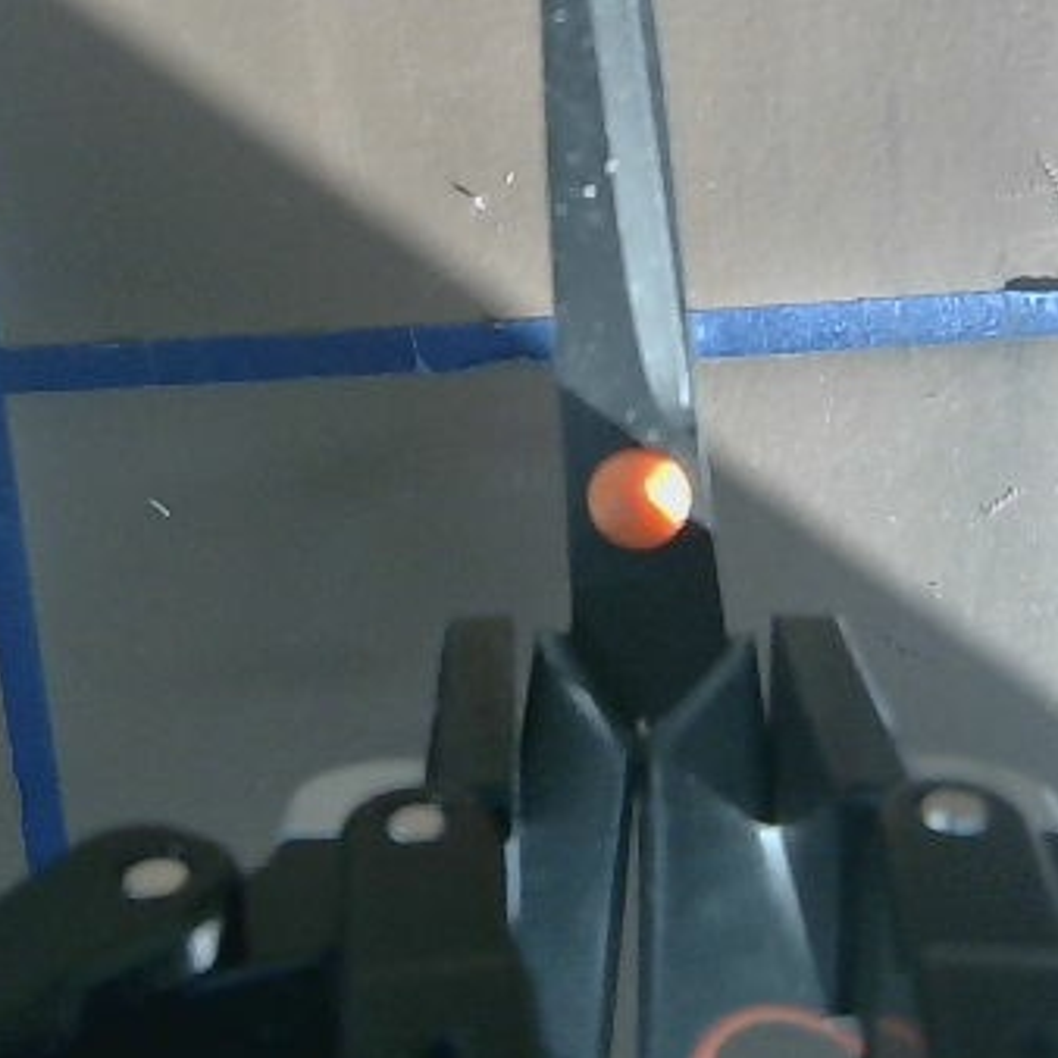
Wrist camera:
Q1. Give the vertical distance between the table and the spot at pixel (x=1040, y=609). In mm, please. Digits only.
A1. 0

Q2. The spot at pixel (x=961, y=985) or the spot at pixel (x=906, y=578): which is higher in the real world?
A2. spot at pixel (x=961, y=985)

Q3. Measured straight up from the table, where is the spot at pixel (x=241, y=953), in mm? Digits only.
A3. 186

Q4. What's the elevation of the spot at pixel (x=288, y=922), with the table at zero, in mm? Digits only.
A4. 183

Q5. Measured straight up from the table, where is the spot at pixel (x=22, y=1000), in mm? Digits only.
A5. 197

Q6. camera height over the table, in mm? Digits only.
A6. 280

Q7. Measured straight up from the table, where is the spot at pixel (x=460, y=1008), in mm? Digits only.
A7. 201

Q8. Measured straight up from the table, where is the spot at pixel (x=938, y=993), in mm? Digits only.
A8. 198

